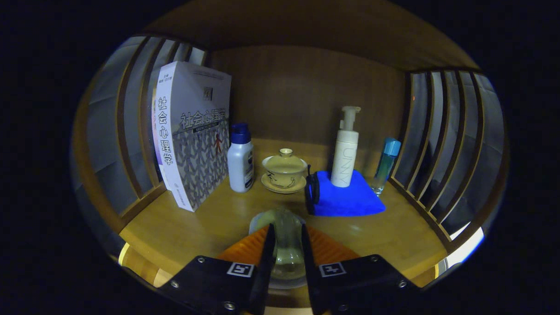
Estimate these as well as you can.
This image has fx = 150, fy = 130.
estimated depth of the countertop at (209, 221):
7 in.
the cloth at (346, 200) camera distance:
9 in.
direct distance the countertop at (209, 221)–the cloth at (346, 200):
9 in.
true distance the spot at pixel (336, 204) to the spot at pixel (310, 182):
3 in.
